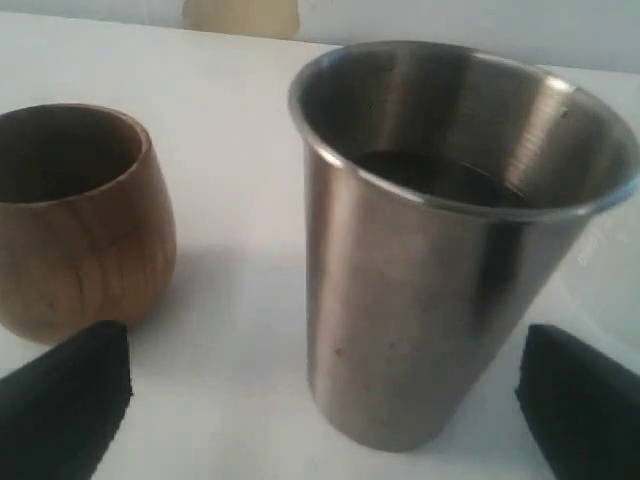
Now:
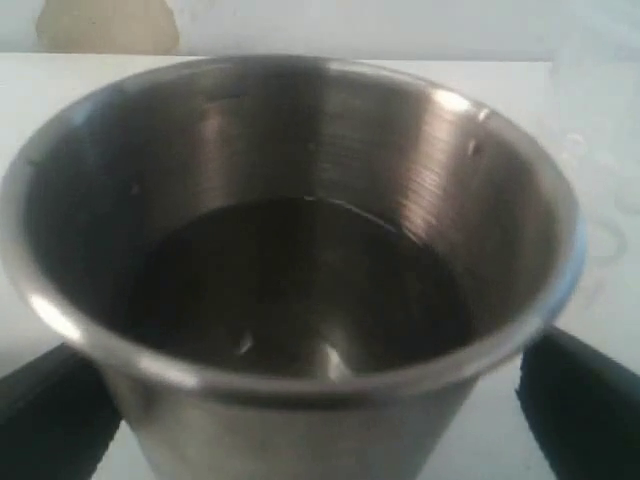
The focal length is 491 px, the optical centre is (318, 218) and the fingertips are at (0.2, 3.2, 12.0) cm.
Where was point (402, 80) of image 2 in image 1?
[524, 68]
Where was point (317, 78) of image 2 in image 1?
[465, 62]
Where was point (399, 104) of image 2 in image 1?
[519, 86]
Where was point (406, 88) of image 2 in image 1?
[526, 74]
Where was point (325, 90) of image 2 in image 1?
[468, 72]
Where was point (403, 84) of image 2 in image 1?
[524, 71]
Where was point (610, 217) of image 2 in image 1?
out of view
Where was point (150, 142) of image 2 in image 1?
[355, 89]
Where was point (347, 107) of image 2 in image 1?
[481, 86]
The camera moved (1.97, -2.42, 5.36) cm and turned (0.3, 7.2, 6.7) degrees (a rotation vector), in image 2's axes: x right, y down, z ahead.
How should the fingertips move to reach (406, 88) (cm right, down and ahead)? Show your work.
Same point in image 1: (526, 74)
Lens distortion: small, but there's too little parallax to triangulate reliably
Depth ≈ 11.1 cm
Right of the camera = (x - centre x) × depth / focal length = (406 - 318) × 11.1 / 491 = 2.0 cm
Down from the camera = (y - centre y) × depth / focal length = (88 - 218) × 11.1 / 491 = -2.9 cm
From the fingertips = (right, down, depth) - fingertips = (2.0, -2.9, 11.1) - (0.2, 3.2, 12.0) = (1.8, -6.1, -0.9) cm
Between the fingers? no
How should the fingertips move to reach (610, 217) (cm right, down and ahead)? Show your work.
Same point in image 1: out of view, so can't triangulate
Depth ≈ 30.1 cm
Right of the camera ≈ 17.7 cm
Down from the camera ≈ 0.0 cm
From the fingertips = (right, down, depth) - fingertips = (17.7, 0.0, 30.1) - (0.2, 3.2, 12.0) = (17.5, -3.2, 18.1) cm
Between the fingers? no
